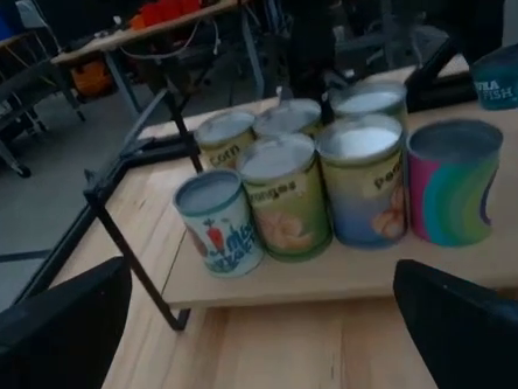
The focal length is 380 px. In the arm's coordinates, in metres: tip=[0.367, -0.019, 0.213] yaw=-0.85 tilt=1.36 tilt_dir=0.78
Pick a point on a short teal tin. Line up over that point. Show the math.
Short teal tin: pixel (513, 74)
Spot straight below the gripper: below the image
Error right in the image: about 0.187 m
Error up in the image: about 0.203 m
Image right, in the arm's axes = (cos(yaw), sin(yaw)) = (cos(-0.85), sin(-0.85)) = (0.660, -0.751)
Image up, in the arm's axes = (-sin(yaw), cos(yaw)) = (0.751, 0.660)
Move = error right * image right + error up * image up = 0.187 * (0.660, -0.751) + 0.203 * (0.751, 0.660) = (0.276, -0.006) m
Target = tip + move = (0.367, -0.019) + (0.276, -0.006) = (0.643, -0.025) m
Distance to move = sqrt(0.276^2 + (-0.006)^2) = 0.276 m
Lined up before the move (within 0.02 m)? 0.276 >= 0.02, so no
